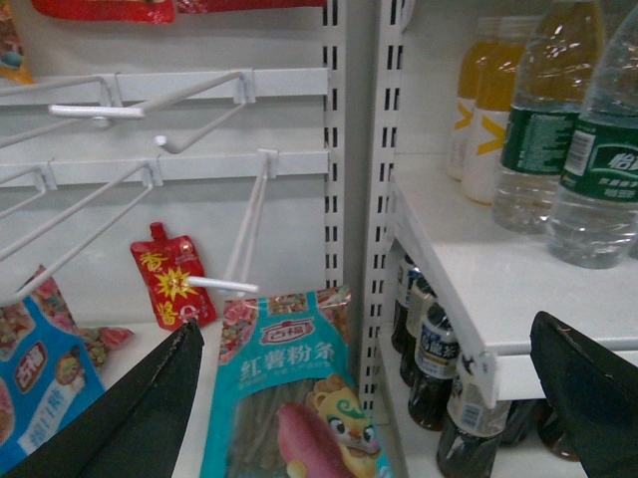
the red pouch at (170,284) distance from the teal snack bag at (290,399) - 26.3 cm
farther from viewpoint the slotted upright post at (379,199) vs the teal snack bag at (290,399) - The slotted upright post
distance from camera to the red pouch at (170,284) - 59.6 cm
